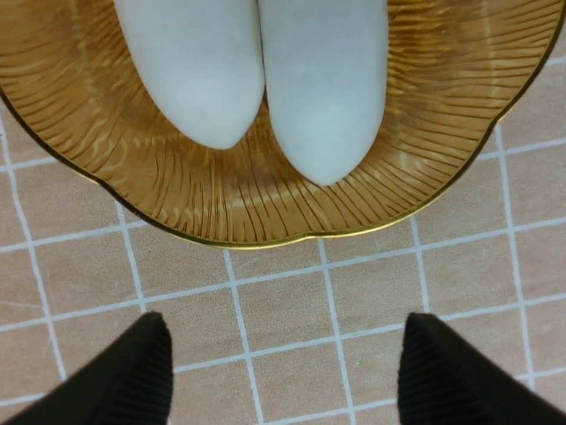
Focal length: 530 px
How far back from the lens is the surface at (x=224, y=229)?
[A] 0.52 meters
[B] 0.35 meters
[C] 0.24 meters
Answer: C
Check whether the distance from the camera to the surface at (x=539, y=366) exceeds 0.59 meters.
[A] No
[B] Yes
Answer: A
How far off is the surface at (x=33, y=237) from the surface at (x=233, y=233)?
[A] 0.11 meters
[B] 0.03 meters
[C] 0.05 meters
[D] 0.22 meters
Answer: A
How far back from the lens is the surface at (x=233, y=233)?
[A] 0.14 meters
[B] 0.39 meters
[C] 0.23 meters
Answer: C
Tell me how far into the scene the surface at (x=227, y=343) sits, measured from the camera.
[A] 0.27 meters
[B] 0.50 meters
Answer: A
